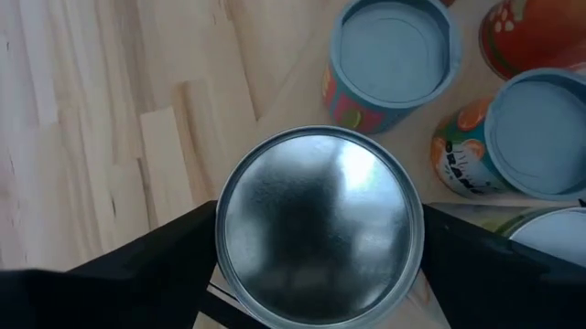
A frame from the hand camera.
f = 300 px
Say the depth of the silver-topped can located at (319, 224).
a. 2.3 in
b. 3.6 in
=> b
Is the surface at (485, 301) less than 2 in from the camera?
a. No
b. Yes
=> a
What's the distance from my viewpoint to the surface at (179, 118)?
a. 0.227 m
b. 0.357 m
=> b
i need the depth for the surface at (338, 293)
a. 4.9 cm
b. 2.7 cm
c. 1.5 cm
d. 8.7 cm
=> d
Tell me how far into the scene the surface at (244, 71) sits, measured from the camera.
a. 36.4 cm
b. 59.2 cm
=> a
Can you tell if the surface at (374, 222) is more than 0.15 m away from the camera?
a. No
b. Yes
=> a
